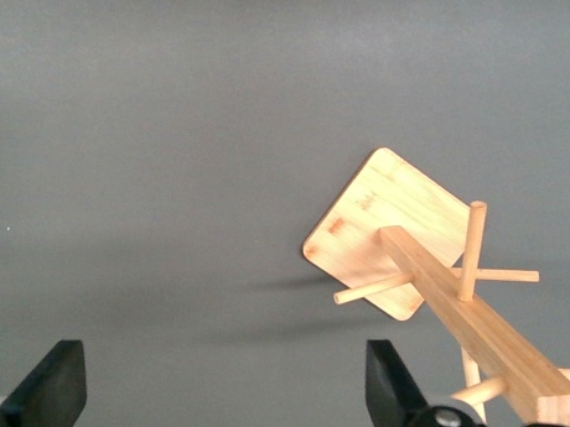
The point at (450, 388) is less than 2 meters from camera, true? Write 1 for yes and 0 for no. 1
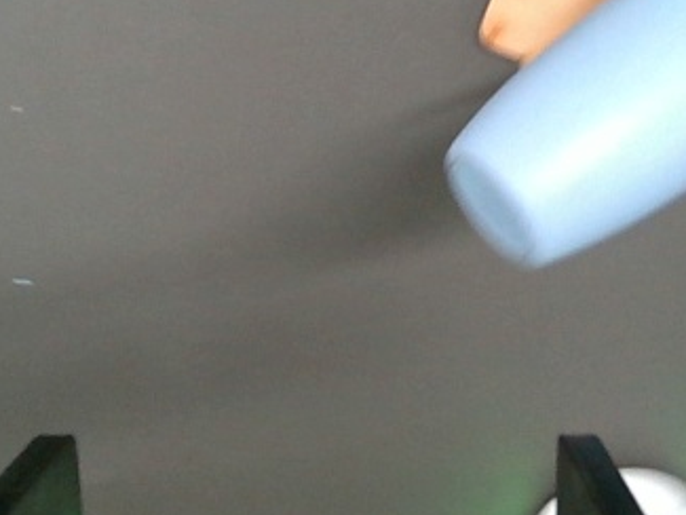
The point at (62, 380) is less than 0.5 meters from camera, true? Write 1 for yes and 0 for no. 0
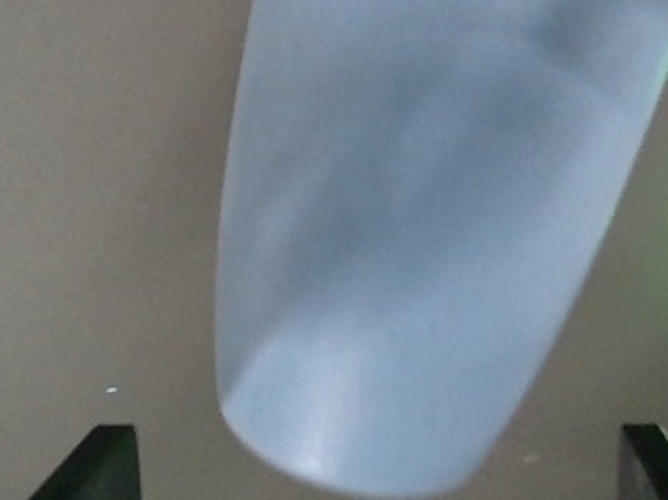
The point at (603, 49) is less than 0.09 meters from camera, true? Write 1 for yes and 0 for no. 0
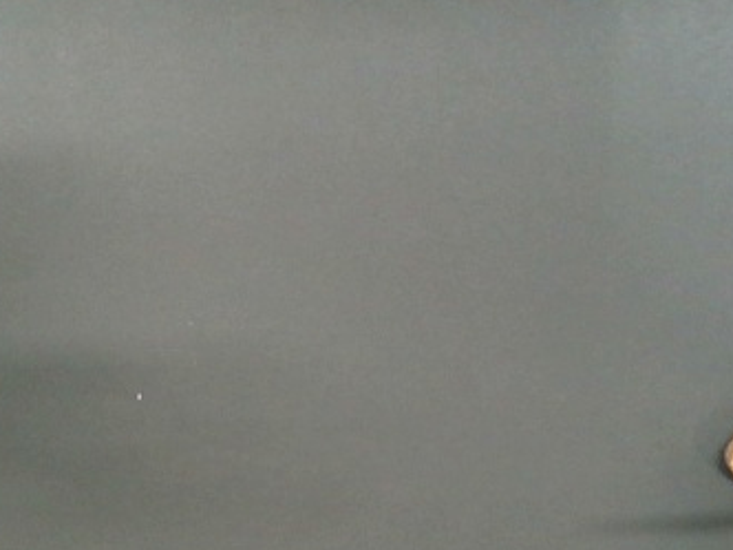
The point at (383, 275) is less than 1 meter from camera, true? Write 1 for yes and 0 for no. 1
